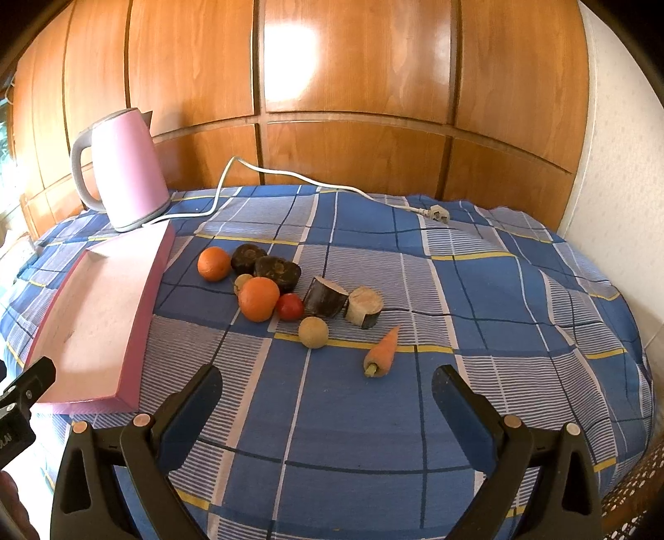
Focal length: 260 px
need width of the large orange near (259,295)
A. 1.0 centimetres
B. 3.4 centimetres
C. 1.9 centimetres
D. 6.1 centimetres
B
Would a ruler show the red fruit near (289,306) as wider than 1.3 centimetres?
A. Yes
B. No
A
how far away is the orange carrot near (379,359) from the camera in this shot
A. 48.8 centimetres
B. 18.1 centimetres
C. 29.7 centimetres
B
Which is the more distant of the blue checked cloth near (305,449) and the red fruit near (289,306)?
A. the red fruit
B. the blue checked cloth
A
what is distance between the large orange near (259,295) and the orange carrot near (379,359)
A. 6.1 centimetres
B. 11.2 centimetres
B
